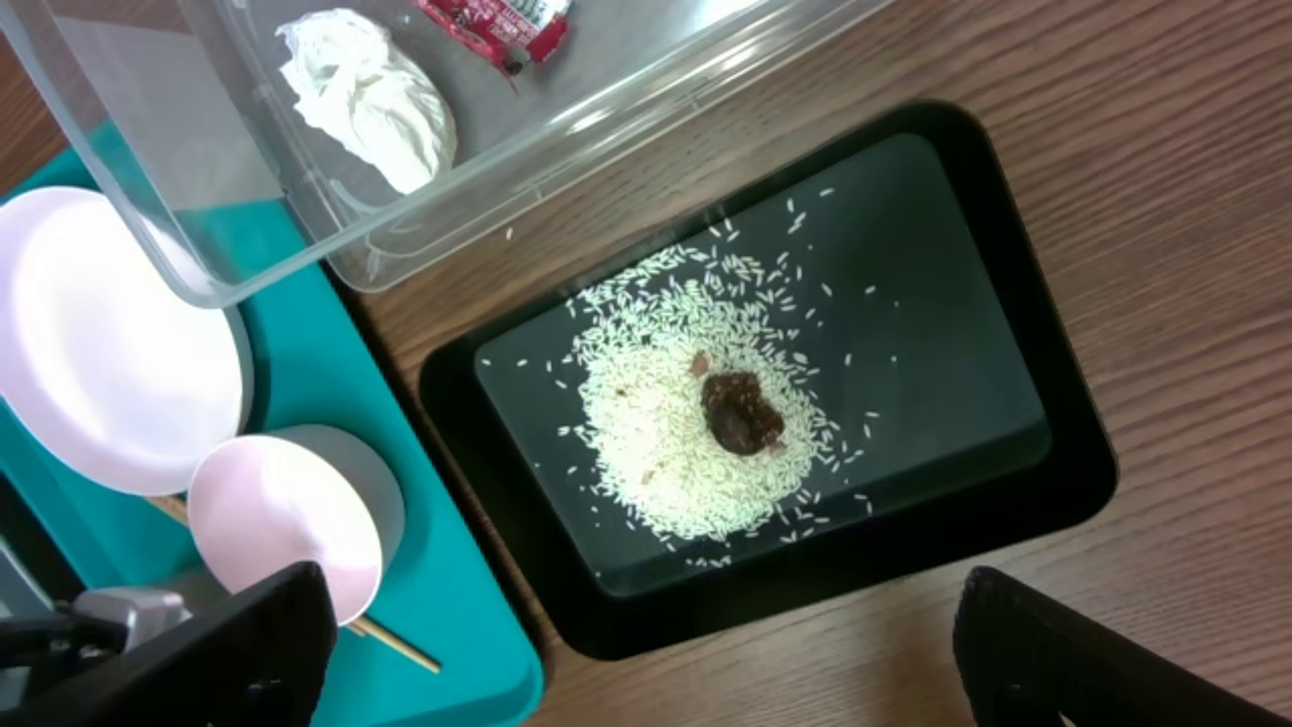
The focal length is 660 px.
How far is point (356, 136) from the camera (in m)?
0.285
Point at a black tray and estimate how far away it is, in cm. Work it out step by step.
Pixel: (984, 471)
Edges: (513, 552), (1044, 287)
Size in pixels = √((1044 − 513)² + (552 − 287)²) = 593 px
True size ≈ 28.3 cm
Distance = focal length × true size ÷ size in pixels = 660 × 28.3 ÷ 593 = 31.5 cm
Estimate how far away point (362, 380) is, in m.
0.373
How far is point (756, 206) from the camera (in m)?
0.298
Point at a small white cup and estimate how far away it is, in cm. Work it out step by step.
Pixel: (293, 495)
Edges: (192, 482), (397, 544)
Size in pixels = √((397 − 192)² + (544 − 482)²) = 214 px
True size ≈ 12.0 cm
Distance = focal length × true size ÷ size in pixels = 660 × 12.0 ÷ 214 = 37.0 cm
